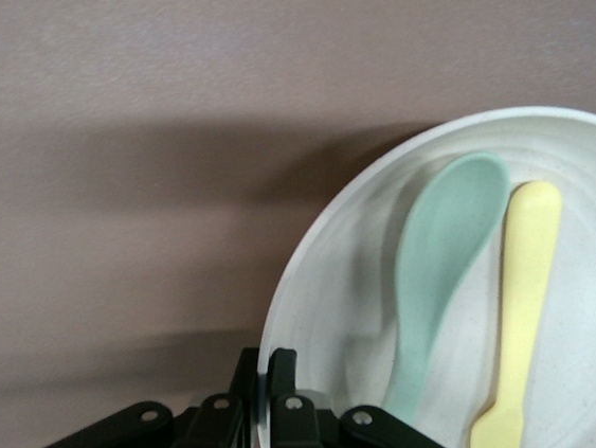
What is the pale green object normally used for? It is normally used for scooping up and eating food.
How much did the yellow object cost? Can't tell from the photo.
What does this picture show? A black gripper is at the rim of a white plate holding a pale green spoon and a yellow utensil, against a plain brownish surface.
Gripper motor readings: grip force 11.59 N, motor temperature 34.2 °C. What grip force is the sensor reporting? The reported grip force is 11.59 N.
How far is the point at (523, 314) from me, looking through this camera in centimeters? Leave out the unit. 17.5
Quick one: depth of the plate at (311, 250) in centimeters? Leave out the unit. 14.1
